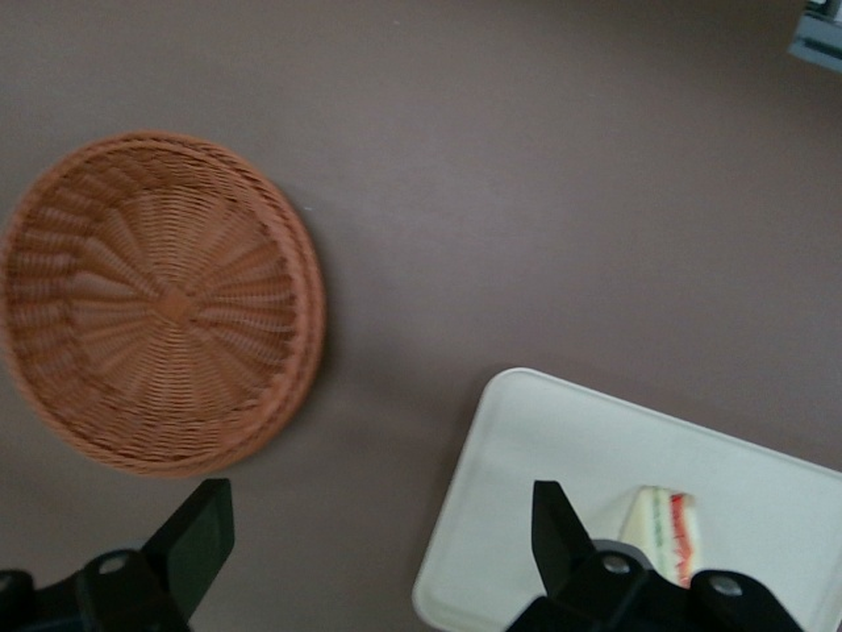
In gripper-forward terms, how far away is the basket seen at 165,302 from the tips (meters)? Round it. 0.31 meters
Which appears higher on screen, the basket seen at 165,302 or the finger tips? The basket seen at 165,302
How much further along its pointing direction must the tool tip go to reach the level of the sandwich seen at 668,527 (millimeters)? 264 millimeters
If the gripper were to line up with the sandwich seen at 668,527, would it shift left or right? Right
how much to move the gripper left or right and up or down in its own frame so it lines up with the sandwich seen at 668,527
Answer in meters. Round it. Right 0.23 meters, down 0.18 meters
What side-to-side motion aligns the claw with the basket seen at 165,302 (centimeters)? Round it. Left 23 centimeters
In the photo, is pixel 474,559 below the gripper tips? Yes
